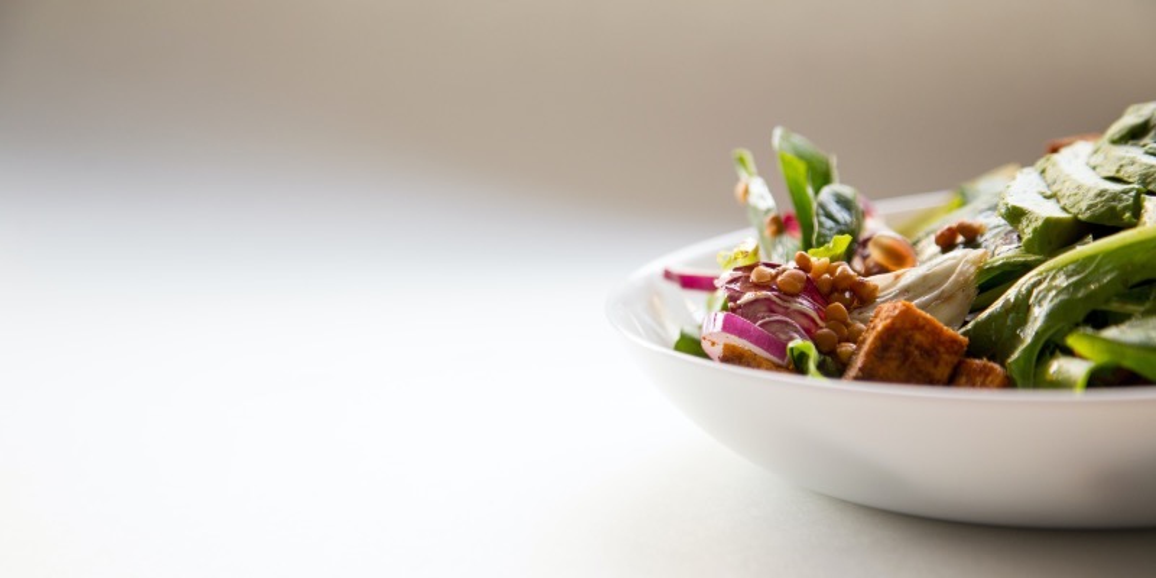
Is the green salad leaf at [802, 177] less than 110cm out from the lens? Yes
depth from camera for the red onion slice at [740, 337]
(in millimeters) Roughly 447mm from the viewpoint.
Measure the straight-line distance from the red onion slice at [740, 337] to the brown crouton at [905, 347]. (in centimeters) Roughly 4.1cm in a straight line.
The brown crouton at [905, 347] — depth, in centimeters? Maybe 42.4cm.
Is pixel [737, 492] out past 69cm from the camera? No
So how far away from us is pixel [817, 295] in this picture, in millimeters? I'd estimate 459mm.
